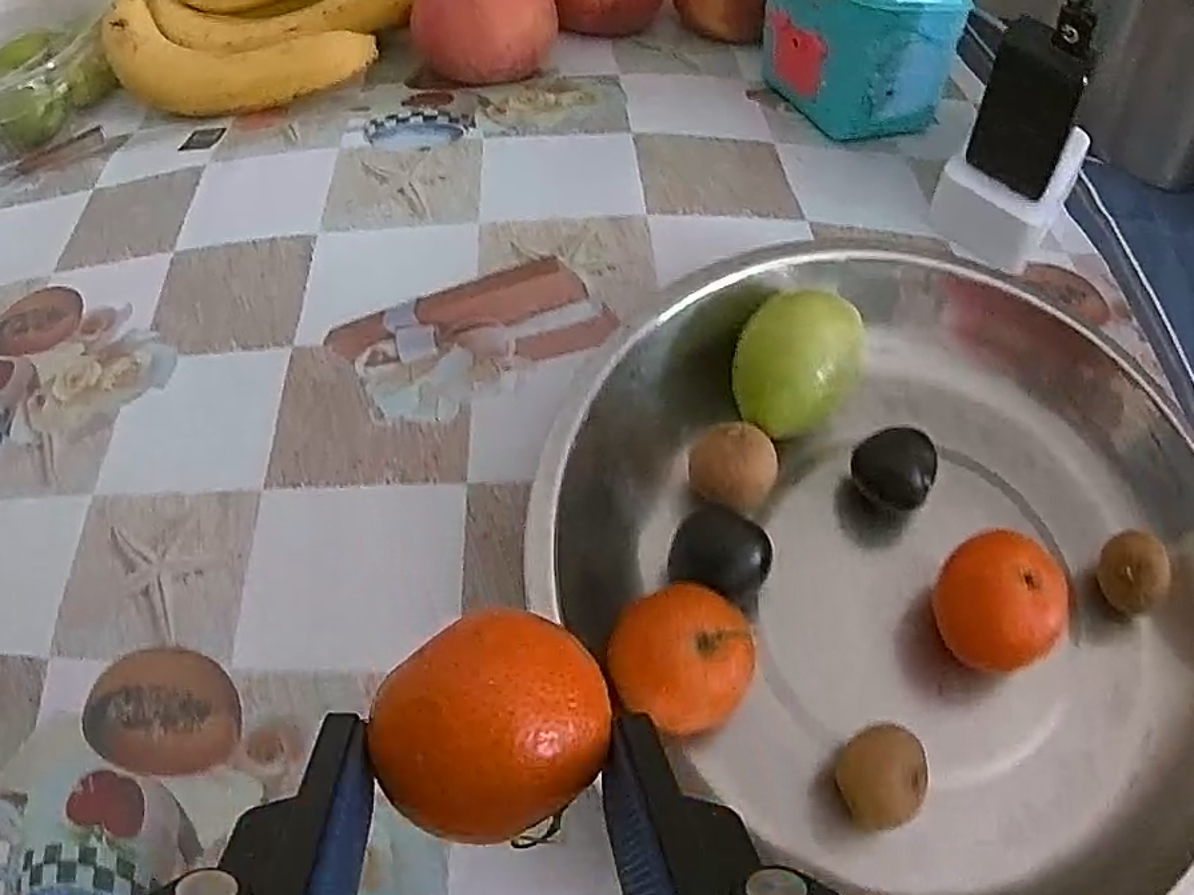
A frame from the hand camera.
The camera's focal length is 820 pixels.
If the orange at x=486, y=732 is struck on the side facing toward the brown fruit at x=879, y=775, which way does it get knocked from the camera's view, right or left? left
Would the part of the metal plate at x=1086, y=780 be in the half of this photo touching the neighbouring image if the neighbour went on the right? yes
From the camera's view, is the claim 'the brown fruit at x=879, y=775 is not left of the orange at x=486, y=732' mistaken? no
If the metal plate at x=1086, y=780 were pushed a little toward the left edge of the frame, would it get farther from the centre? no
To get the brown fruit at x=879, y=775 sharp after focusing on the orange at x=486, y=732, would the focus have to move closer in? no
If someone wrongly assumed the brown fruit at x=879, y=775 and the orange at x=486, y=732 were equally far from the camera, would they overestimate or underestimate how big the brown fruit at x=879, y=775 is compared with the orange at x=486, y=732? underestimate
